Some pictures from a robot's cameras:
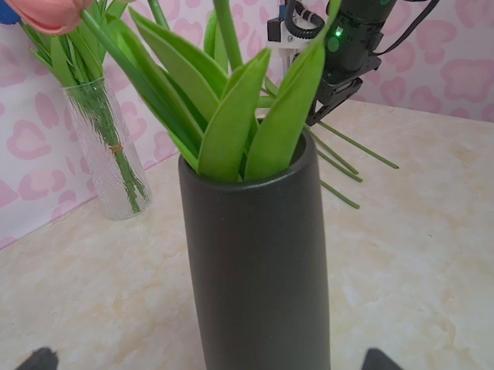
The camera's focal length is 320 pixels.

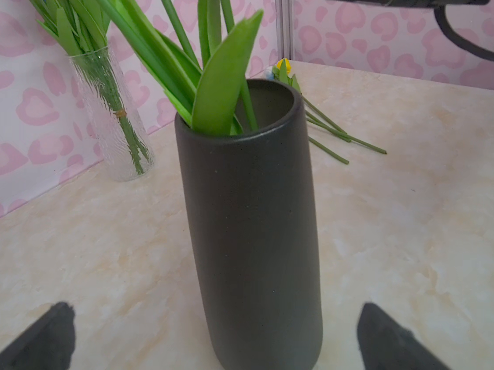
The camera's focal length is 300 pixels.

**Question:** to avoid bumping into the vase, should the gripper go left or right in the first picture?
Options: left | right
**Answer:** right

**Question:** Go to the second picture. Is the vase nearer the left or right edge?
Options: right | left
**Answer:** left

